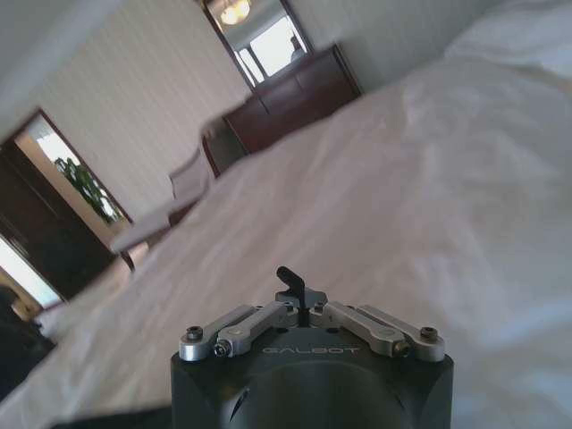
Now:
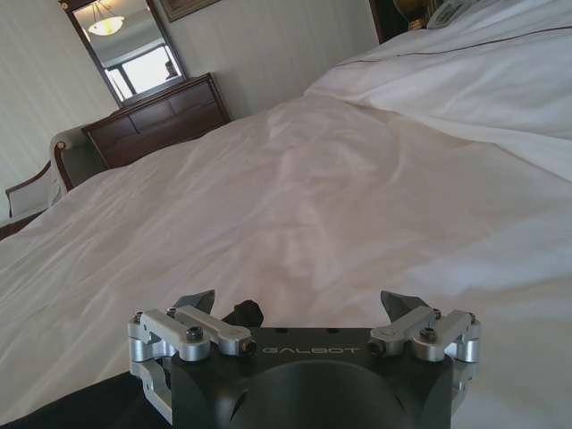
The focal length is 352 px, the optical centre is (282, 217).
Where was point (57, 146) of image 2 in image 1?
[204, 136]
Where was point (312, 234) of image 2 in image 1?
[471, 266]
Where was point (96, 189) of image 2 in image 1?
[238, 179]
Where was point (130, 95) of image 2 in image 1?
[259, 75]
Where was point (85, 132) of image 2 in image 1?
[225, 119]
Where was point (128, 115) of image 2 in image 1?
[259, 99]
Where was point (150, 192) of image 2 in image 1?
[287, 189]
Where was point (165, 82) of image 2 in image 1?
[292, 61]
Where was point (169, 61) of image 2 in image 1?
[293, 36]
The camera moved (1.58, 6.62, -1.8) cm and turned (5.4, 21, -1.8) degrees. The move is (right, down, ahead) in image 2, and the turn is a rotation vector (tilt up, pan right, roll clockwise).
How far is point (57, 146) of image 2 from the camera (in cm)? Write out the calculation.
Match in image 1: (204, 136)
Lens distortion: small
Without the rotation = (204, 136) rotated by (-5.4, -21, 1.8) degrees = (55, 155)
Disparity in y = 155 - 146 = 9 px, too small to triangulate
Depth by eye ≈ 260.8 cm
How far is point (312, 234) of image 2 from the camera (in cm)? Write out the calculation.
Match in image 1: (471, 266)
Lens distortion: small
Without the rotation = (471, 266) rotated by (-5.4, -21, 1.8) degrees = (326, 297)
Disparity in y = 297 - 234 = 63 px
Pixels from centre = 297 - 217 = 80 px
Depth = (focal length × move down - pixels from centre × move ahead) / disparity = (352 × 6.62 - 80 × (-1.8)) / 63 = (2330.24 - (-144)) / 63 = 2474.24 / 63 = 39.3 cm
